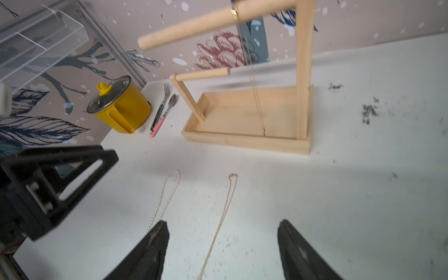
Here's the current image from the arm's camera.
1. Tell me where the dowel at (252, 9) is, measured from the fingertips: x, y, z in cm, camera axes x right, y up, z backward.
(3.0, 17.3, -6.5)
